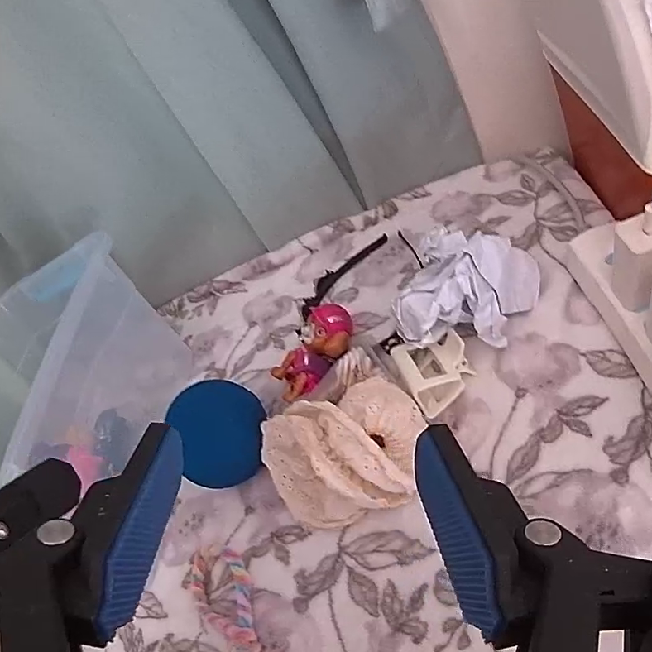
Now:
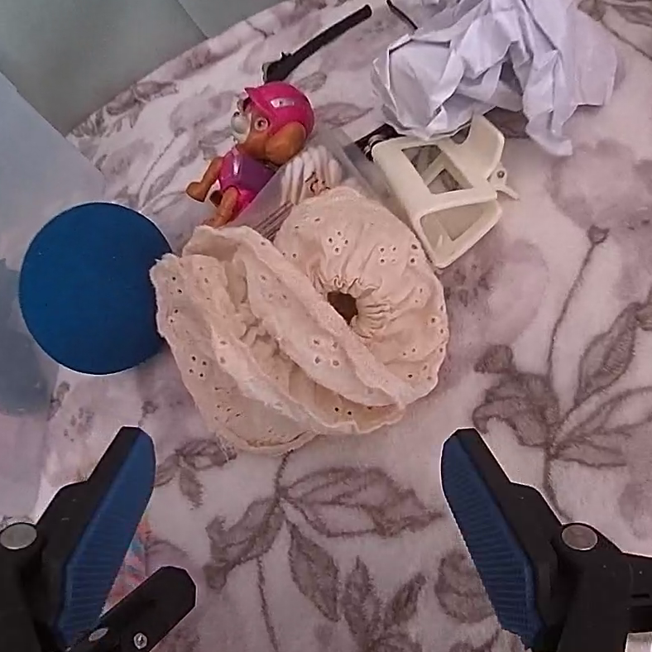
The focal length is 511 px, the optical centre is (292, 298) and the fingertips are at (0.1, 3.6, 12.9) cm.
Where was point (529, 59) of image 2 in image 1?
[476, 300]
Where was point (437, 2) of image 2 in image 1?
[427, 261]
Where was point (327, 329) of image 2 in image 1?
[371, 452]
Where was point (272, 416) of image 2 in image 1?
[340, 501]
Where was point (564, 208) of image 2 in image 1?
[502, 378]
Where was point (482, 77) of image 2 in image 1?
[451, 311]
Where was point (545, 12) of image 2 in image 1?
[488, 267]
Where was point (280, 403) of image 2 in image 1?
[347, 489]
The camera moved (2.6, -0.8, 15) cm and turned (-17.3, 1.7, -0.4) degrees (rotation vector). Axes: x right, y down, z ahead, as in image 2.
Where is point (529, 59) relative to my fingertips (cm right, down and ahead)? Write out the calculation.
In image 1: (476, 300)
Lens distortion: too large to triangulate
Depth by eye ~ 14.8 cm
Right of the camera ~ 8.2 cm
Down from the camera ~ -8.3 cm
Offset = (right, down, depth) - fingertips = (8.2, -8.3, 14.8) - (0.1, 3.6, 12.9) = (8.1, -11.9, 1.9) cm
Between the fingers? no
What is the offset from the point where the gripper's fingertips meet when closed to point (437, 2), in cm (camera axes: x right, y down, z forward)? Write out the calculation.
In image 1: (427, 261)
Lens distortion: too large to triangulate
Depth by eye ~ 17.2 cm
Right of the camera ~ 5.8 cm
Down from the camera ~ -11.8 cm
Offset = (right, down, depth) - fingertips = (5.8, -11.8, 17.2) - (0.1, 3.6, 12.9) = (5.7, -15.4, 4.3) cm
Between the fingers? no
